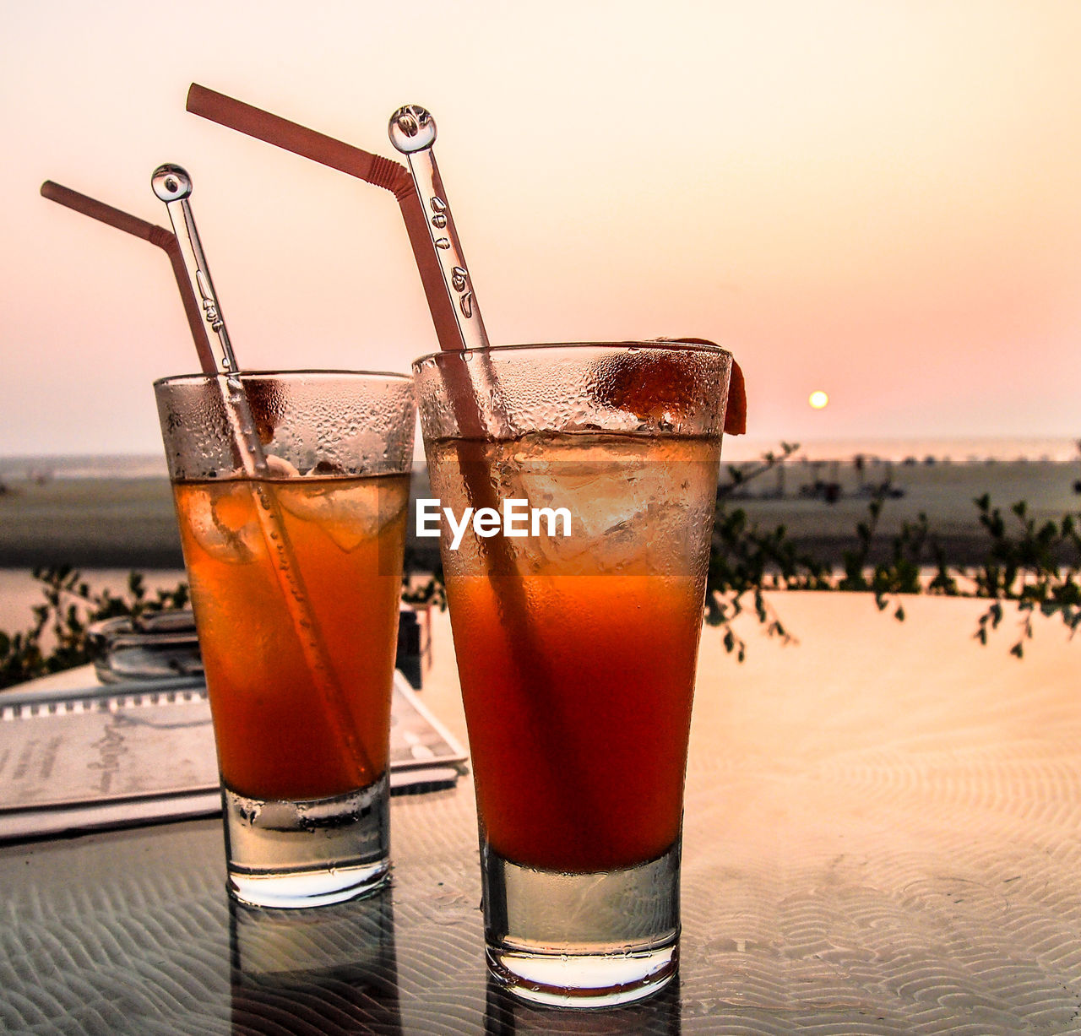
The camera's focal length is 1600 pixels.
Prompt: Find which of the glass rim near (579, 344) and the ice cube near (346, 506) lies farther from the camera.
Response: the ice cube

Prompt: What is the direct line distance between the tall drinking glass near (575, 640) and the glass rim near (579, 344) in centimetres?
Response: around 6.8cm

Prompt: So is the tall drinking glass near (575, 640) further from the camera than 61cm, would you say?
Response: no

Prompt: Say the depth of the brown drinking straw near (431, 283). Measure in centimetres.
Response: around 38.1cm

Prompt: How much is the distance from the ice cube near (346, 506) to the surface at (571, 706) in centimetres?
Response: around 9.2cm

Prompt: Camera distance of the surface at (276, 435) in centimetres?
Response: around 41.6cm

